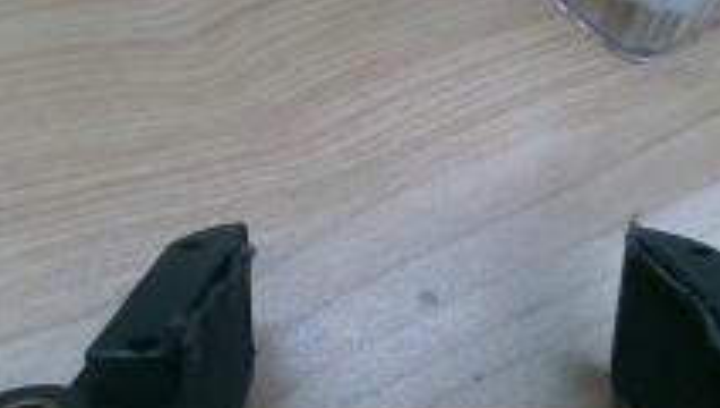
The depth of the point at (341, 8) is 15.0 cm.
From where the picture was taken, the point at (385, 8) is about 15.0 cm away.
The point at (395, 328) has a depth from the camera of 11.2 cm.
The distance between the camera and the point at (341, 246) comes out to 11.9 cm.
